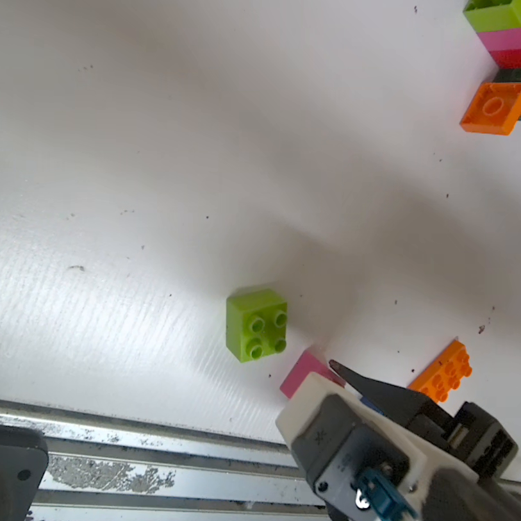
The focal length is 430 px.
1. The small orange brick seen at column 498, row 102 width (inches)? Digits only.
1.4
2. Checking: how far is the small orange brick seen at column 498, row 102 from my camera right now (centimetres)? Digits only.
29.1
